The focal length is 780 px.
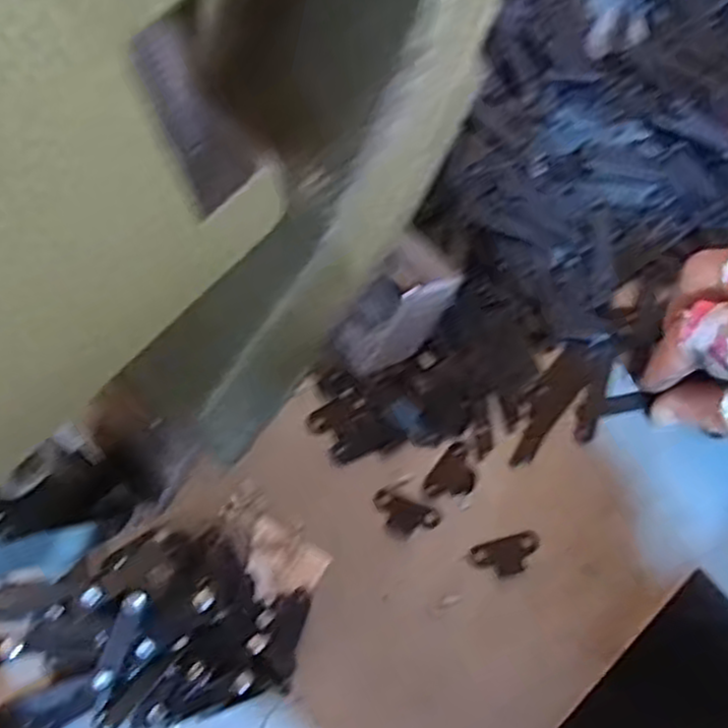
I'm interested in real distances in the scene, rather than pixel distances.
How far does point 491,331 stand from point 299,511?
0.116m

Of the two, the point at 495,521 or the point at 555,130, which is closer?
the point at 495,521

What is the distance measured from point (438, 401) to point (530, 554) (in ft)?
0.255

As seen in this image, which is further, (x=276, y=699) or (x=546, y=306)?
(x=546, y=306)

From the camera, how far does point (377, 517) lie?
32.9cm

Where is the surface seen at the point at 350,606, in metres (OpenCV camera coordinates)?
(-0.006, 0.101, 0.312)

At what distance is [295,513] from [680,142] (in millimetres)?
243

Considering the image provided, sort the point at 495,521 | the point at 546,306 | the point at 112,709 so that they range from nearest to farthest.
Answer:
the point at 112,709 → the point at 495,521 → the point at 546,306

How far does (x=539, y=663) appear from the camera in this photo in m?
0.302

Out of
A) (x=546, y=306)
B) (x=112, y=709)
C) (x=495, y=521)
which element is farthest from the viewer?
(x=546, y=306)

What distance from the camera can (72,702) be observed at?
0.296 metres

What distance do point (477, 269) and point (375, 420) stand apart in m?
0.081

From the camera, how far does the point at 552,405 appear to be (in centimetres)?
34.5

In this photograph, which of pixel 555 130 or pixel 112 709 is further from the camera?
pixel 555 130

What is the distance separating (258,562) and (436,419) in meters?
0.099

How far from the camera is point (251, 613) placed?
299mm

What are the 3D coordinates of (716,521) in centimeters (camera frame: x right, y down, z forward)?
(24.3, 10.9, 52.3)

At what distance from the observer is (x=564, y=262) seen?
36.7cm

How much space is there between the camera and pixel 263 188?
10.7 centimetres

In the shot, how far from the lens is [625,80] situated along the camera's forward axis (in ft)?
1.325

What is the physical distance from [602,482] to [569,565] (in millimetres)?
40

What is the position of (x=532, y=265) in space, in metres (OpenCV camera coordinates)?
(0.076, -0.041, 0.366)

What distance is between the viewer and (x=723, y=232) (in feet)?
1.220
